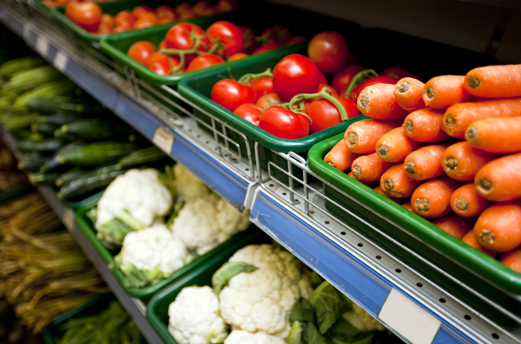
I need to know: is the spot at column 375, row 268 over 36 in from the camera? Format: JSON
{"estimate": false}
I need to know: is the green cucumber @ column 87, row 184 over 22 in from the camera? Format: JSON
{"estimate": true}
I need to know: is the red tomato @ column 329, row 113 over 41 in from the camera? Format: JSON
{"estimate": false}
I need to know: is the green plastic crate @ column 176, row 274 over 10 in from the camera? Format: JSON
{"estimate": true}
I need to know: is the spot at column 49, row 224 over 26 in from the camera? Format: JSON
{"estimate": true}
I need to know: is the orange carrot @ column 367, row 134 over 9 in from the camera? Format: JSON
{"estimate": true}
